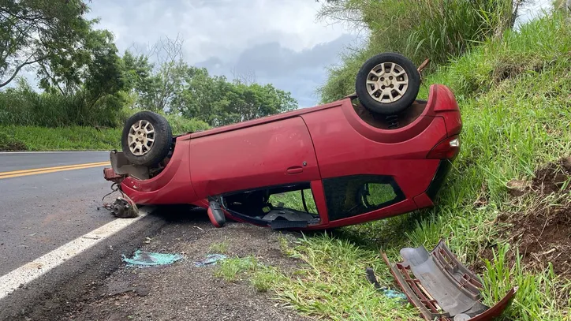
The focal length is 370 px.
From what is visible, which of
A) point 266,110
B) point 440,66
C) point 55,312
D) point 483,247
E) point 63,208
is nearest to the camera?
point 55,312

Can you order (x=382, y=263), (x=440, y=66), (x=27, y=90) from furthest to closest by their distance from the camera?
1. (x=27, y=90)
2. (x=440, y=66)
3. (x=382, y=263)

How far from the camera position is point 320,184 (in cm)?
315

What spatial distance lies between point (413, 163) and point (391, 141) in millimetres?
247

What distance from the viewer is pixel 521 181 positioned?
2623mm

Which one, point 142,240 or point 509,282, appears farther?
point 142,240

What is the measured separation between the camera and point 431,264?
256 centimetres

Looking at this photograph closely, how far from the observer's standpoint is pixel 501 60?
4.30 metres

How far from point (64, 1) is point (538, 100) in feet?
55.4

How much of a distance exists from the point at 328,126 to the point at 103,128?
17.8 metres

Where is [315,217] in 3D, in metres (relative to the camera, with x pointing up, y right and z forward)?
(-0.55, 0.28, 3.58)

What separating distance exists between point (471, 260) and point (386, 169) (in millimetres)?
893

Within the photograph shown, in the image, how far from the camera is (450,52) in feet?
18.7

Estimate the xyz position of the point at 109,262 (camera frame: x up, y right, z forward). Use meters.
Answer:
(-0.72, -1.24, 2.62)

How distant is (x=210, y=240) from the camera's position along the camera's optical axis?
3.08 m

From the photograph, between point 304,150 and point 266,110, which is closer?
point 304,150

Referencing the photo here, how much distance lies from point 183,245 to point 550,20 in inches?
190

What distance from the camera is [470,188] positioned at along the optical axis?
3.05m

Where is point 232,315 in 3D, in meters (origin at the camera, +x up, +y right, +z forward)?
(-0.76, -0.26, 1.81)

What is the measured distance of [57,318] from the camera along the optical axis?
1.86 metres

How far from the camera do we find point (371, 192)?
312 cm

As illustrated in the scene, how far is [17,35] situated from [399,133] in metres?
17.9

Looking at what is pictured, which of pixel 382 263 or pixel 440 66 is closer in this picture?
pixel 382 263
